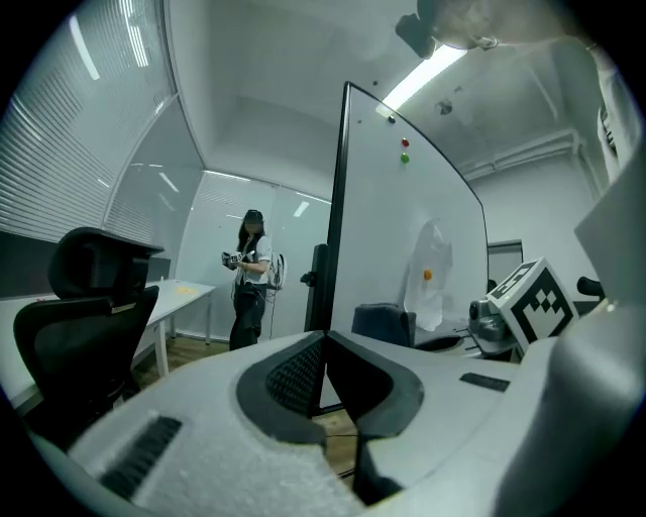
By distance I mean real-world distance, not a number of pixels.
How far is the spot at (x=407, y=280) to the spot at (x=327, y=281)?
It's about 0.21 m.
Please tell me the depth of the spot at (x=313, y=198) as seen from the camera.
It's 2.34 m away.
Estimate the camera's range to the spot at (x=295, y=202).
That's 2.23 m.
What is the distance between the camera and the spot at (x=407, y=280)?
About 0.32 m from the camera.
